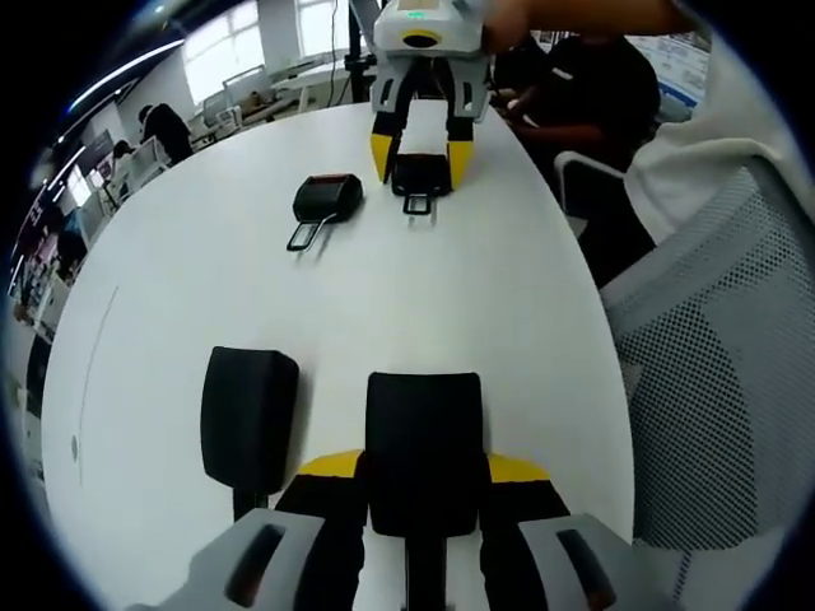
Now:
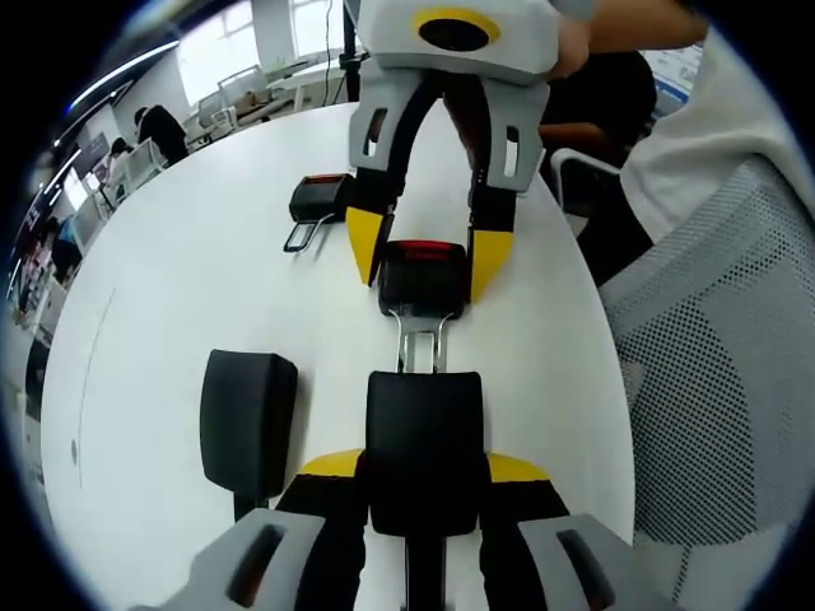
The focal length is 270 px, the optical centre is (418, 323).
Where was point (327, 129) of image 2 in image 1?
[331, 130]
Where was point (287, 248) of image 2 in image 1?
[290, 247]
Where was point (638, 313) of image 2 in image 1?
[638, 315]
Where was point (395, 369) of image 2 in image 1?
[395, 371]
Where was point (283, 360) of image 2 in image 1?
[284, 357]
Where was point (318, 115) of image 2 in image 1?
[323, 116]
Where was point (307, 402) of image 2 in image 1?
[308, 401]
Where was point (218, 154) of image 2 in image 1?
[222, 154]
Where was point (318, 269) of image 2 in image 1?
[321, 268]
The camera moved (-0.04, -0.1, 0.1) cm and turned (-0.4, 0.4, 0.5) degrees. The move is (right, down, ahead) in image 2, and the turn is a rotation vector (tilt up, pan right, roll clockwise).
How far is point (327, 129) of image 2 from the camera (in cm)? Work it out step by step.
Same point in image 1: (331, 130)
Lens distortion: too large to triangulate
Depth: about 30.3 cm
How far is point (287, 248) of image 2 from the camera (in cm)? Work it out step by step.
Same point in image 1: (290, 247)
Lens distortion: too large to triangulate
Depth: about 17.4 cm
